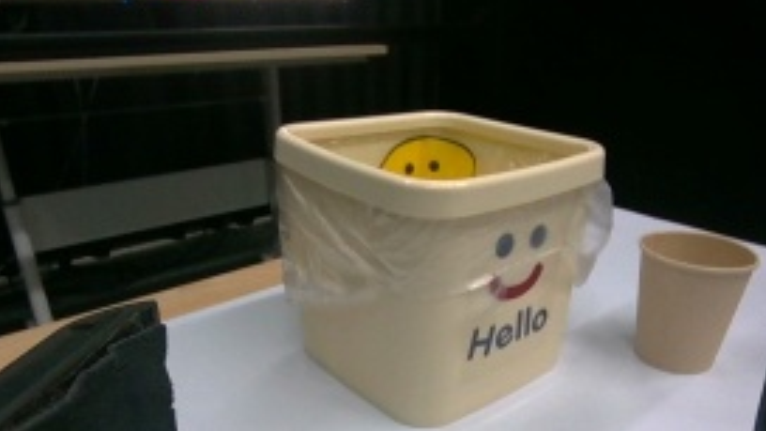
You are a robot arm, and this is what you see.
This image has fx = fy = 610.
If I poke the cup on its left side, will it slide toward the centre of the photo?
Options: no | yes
no
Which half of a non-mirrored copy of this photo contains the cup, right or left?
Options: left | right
right
